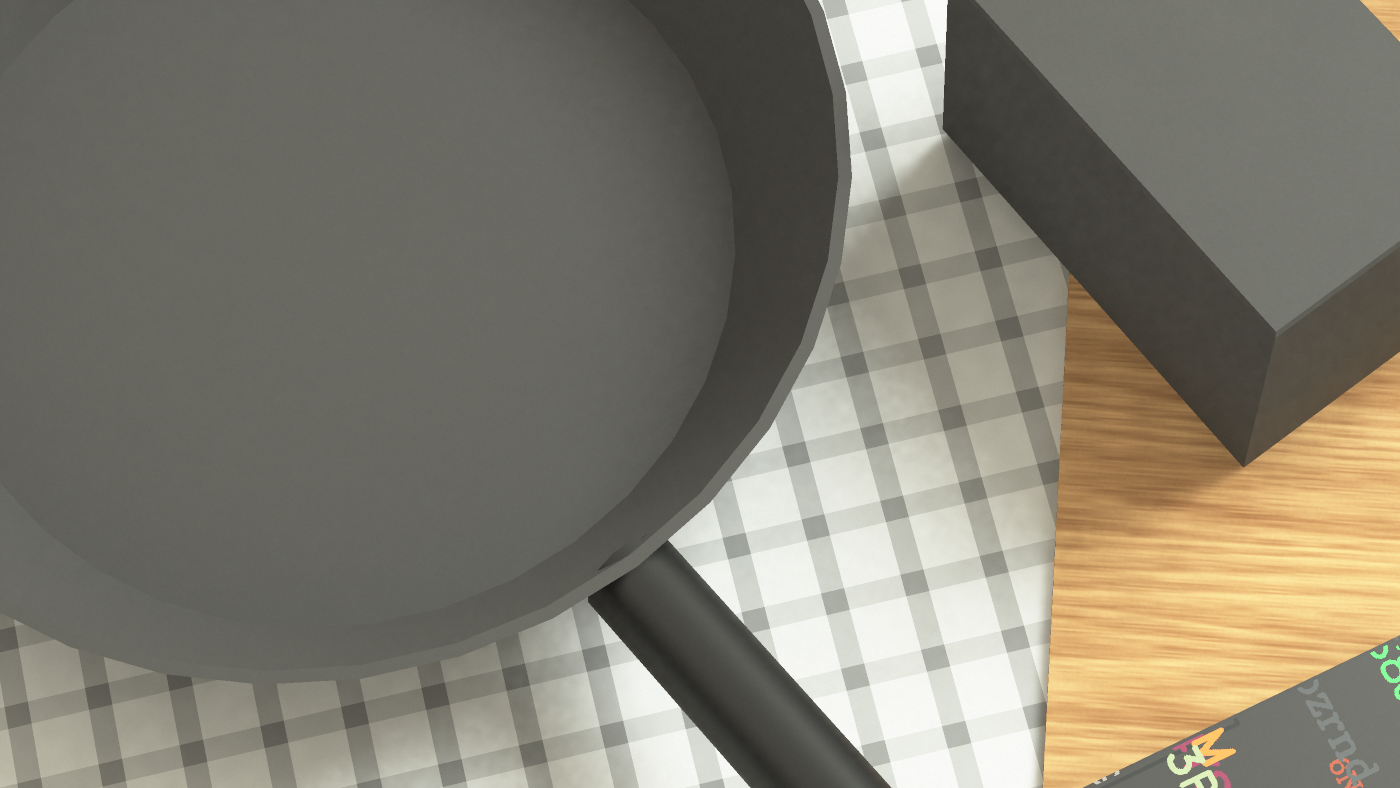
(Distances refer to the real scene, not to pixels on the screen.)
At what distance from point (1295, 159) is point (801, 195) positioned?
114 millimetres

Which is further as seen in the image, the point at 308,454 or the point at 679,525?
the point at 308,454

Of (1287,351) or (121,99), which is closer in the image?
(1287,351)

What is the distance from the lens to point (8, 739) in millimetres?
820

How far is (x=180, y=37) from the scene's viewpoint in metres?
0.882

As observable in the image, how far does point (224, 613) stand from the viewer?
82.5 cm

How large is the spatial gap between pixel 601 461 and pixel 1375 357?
0.174 meters

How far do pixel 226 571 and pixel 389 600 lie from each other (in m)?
0.037

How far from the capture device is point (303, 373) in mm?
847

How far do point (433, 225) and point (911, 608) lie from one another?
0.471 feet

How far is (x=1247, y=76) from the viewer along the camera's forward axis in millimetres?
786

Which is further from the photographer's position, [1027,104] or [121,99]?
[121,99]

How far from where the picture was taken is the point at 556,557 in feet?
2.697

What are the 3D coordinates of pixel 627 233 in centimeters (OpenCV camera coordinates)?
(-1.7, -3.7, 85.7)

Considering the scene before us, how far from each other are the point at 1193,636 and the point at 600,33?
20.1 centimetres

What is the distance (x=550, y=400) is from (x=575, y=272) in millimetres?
32

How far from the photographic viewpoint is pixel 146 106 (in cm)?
87.5

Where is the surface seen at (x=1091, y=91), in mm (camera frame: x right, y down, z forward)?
(83, -64, 786)

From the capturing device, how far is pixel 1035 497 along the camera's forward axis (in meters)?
0.831

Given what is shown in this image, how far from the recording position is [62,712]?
2.695 feet

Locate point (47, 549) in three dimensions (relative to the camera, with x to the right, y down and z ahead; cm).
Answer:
(-14.5, 3.4, 82.5)
